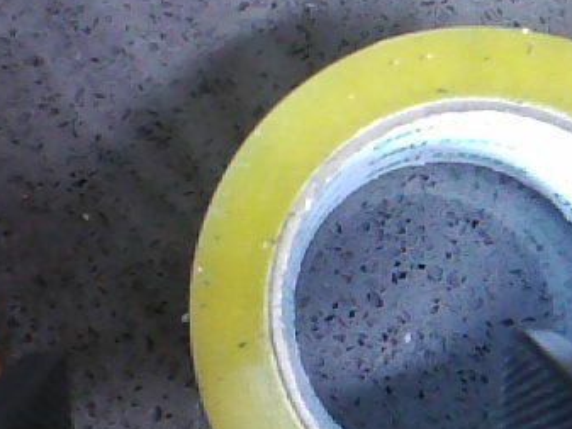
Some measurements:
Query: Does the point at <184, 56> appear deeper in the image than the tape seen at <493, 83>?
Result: yep
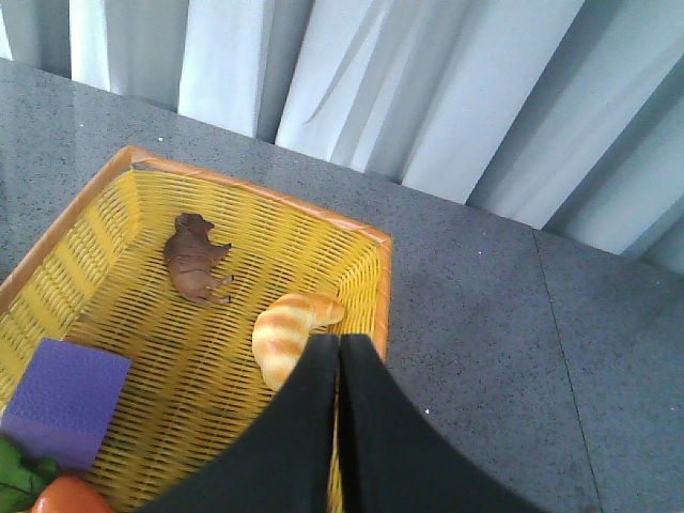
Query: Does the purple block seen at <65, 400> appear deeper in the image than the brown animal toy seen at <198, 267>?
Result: nope
